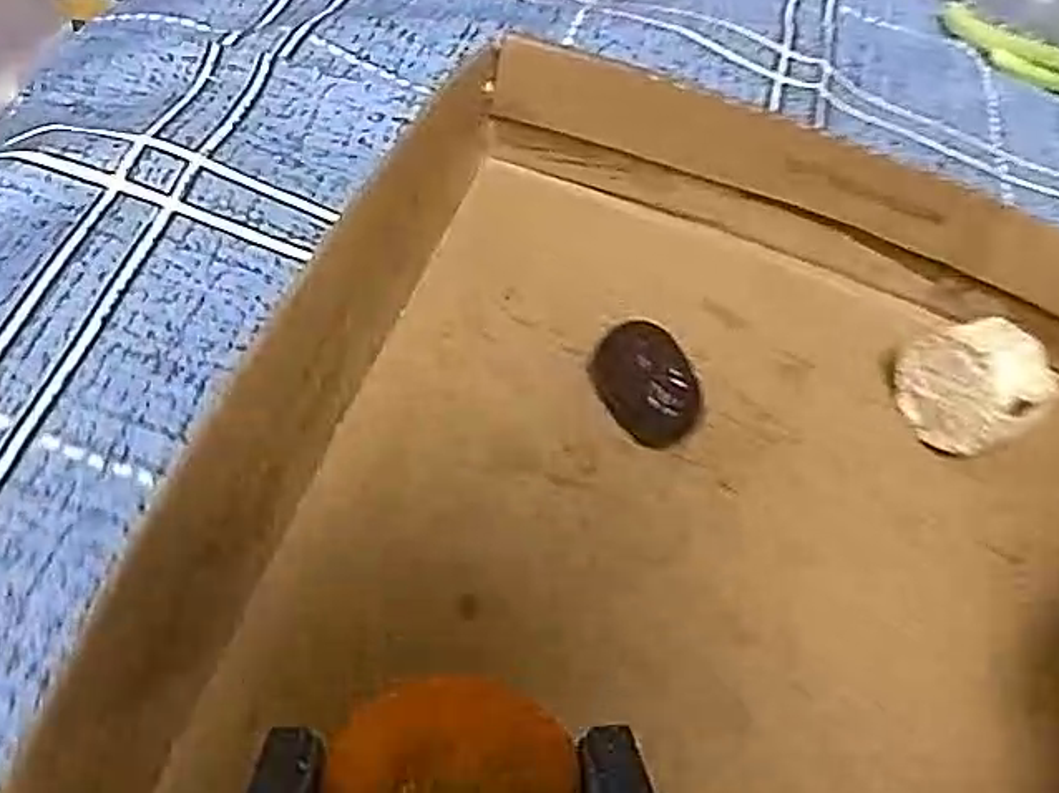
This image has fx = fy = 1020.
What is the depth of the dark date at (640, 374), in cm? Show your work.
Physical span ≈ 2.8 cm
Edges: (610, 329), (684, 440)
Span in the image = √((684 - 610)² + (440 - 329)²) = 133 px
Depth = focal length × physical span / span in the image = 1020 × 2.8 / 133 = 21.5 cm
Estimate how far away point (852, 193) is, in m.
0.236
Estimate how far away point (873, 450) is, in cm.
22.1
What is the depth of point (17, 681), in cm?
16.8
